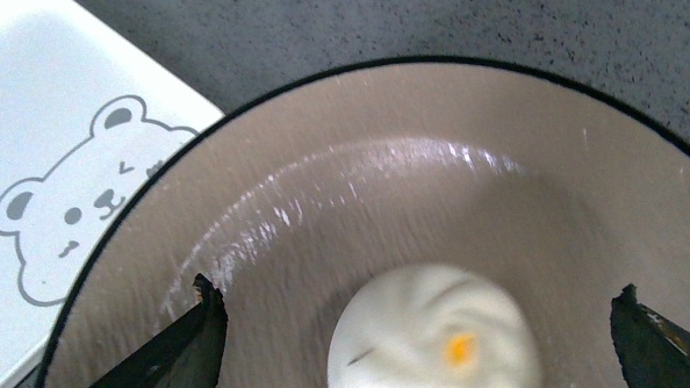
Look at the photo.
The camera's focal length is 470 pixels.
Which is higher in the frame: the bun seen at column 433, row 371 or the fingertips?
The fingertips.
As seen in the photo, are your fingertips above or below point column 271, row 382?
Above.
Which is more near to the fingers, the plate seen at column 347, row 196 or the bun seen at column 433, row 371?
The bun.
